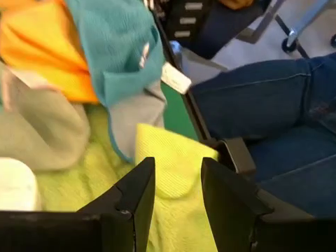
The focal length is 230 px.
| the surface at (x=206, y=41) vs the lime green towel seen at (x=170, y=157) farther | The surface at (x=206, y=41) |
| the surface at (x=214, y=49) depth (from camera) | 91.6 centimeters |
